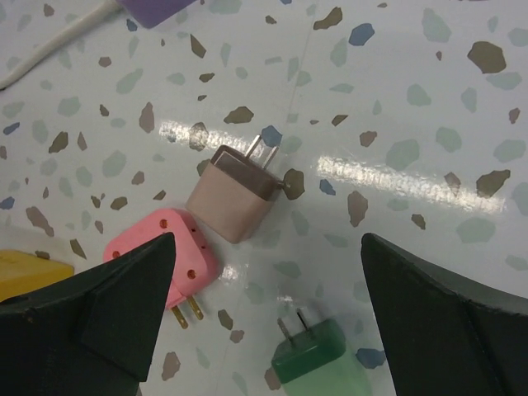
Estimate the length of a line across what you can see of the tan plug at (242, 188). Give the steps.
Physical span ≈ 4.3 cm
Edges: (208, 165), (270, 207)
Span in pixels = √((270 − 208)² + (207 − 165)²) = 75 px
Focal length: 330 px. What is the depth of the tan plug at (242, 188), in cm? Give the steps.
Depth = focal length × physical span / span in pixels = 330 × 4.3 / 75 = 18.9 cm
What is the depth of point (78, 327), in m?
0.075
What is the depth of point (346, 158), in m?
0.194
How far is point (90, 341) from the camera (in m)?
0.079
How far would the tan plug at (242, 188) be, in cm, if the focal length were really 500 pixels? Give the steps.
Depth = focal length × physical span / span in pixels = 500 × 4.3 / 75 = 28.7 cm
